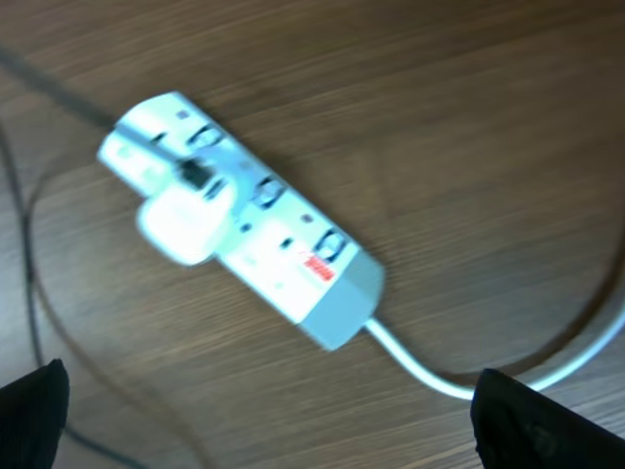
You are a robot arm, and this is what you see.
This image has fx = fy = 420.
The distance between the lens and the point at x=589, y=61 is 32.9 centimetres.
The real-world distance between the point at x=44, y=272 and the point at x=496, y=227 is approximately 32.3 centimetres.
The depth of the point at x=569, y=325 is 31.6 centimetres.
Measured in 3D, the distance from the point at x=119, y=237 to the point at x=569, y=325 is 32.5 centimetres.
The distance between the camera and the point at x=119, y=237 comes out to 28.7 centimetres.
